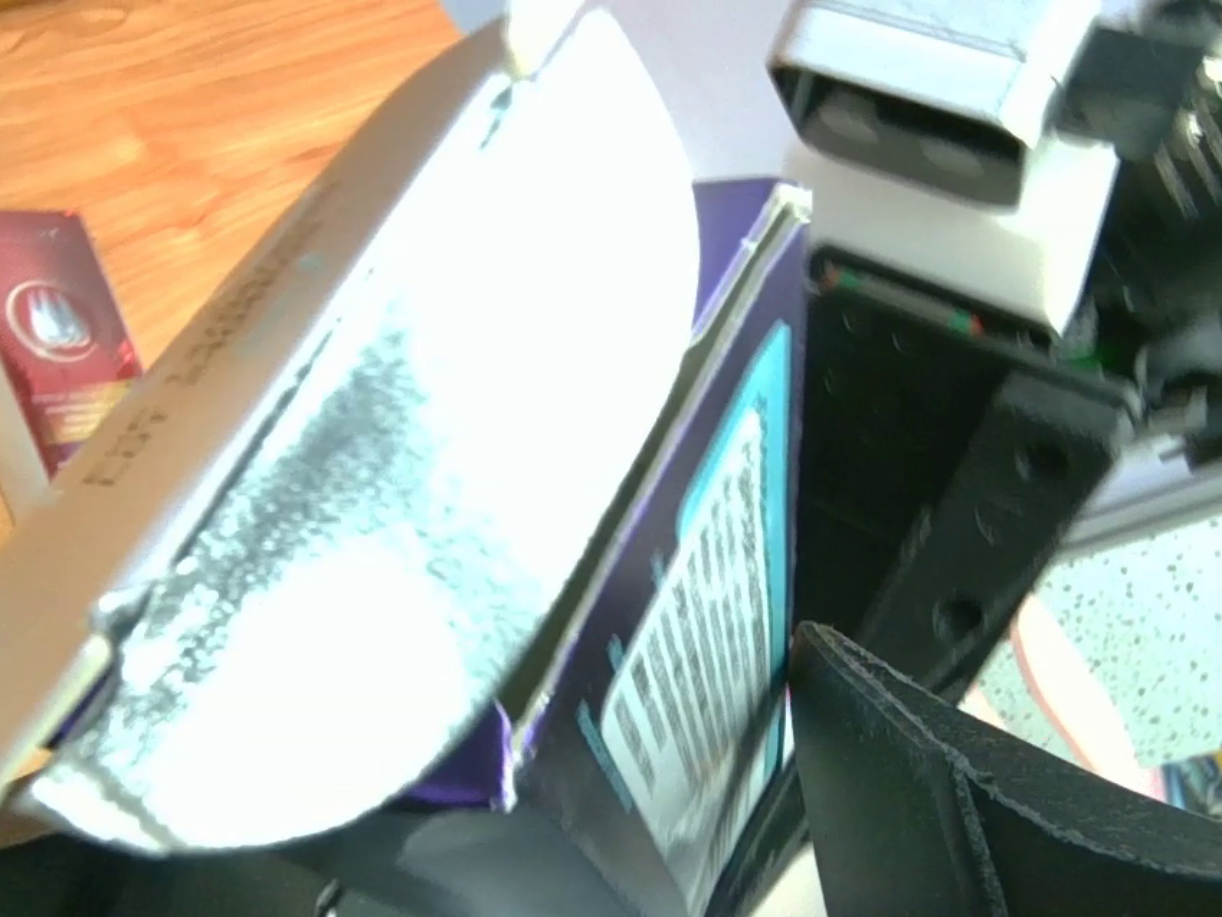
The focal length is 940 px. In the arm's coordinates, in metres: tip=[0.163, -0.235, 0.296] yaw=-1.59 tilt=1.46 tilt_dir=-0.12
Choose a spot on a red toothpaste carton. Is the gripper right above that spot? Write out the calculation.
Red toothpaste carton: pixel (10, 282)
Going straight down, the gripper lands at: (14, 880)
Offset right in the picture ≈ -0.077 m
Offset up in the picture ≈ 0.205 m
Picture right, in the arm's axes = (cos(yaw), sin(yaw)) = (cos(-1.59), sin(-1.59)) = (-0.019, -1.000)
Picture up, in the arm's axes = (-sin(yaw), cos(yaw)) = (1.000, -0.019)
Move = offset right × picture right + offset up × picture up = -0.077 × (-0.019, -1.000) + 0.205 × (1.000, -0.019) = (0.206, 0.073) m
Target = tip + move = (0.163, -0.235) + (0.206, 0.073) = (0.369, -0.162) m
Length of the move = √(0.206² + 0.073²) = 0.219 m
Lined up (within 0.02 m)? 0.219 ≥ 0.02, so no
